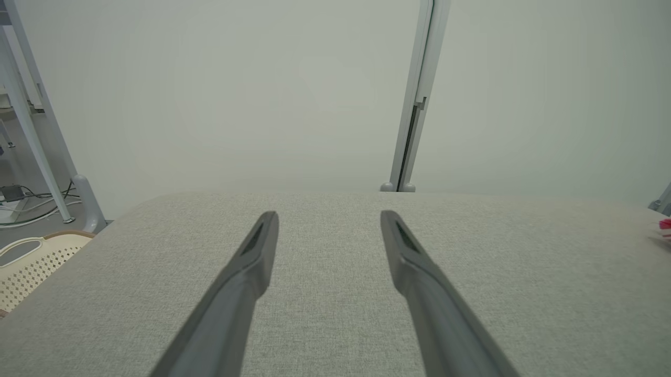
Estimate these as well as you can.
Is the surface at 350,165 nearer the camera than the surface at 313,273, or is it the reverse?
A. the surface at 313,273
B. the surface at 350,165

A.

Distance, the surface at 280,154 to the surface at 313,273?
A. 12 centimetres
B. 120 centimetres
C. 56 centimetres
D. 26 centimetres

C.

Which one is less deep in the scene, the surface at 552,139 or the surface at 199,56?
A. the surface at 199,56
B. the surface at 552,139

A.

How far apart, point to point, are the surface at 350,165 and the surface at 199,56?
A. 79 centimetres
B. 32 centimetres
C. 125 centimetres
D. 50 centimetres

D.

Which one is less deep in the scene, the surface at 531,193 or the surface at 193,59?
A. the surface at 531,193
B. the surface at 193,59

B.

